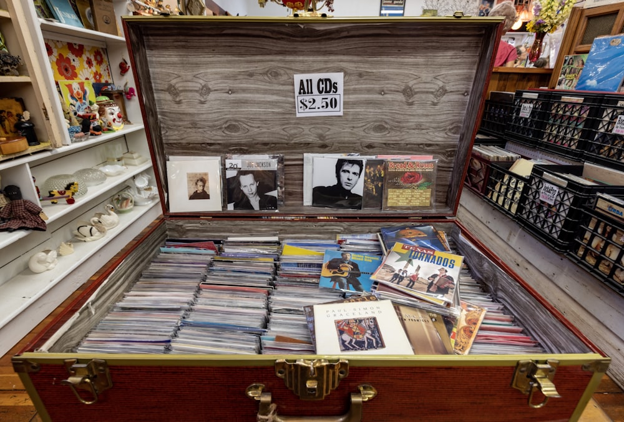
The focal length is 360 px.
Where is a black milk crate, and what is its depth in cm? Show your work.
Location: (568, 123)
Opposite edges: (556, 153), (580, 92)
Size in the image = sqrt((580 - 556)**2 + (153 - 92)**2) = 66 px
Physical size ~ 22.9 cm
Depth = focal length * physical size / size in the image = 360 * 22.9 / 66 = 124.9 cm
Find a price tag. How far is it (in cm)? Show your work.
Location: (319, 94)
Opposite edges: (294, 98), (342, 90)
Size in the image = sqrt((342 - 294)**2 + (98 - 90)**2) = 49 px
Physical size ~ 11.3 cm
Depth = focal length * physical size / size in the image = 360 * 11.3 / 49 = 83.0 cm
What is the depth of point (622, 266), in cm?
87.7
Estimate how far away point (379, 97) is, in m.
0.849
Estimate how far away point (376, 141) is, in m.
0.891
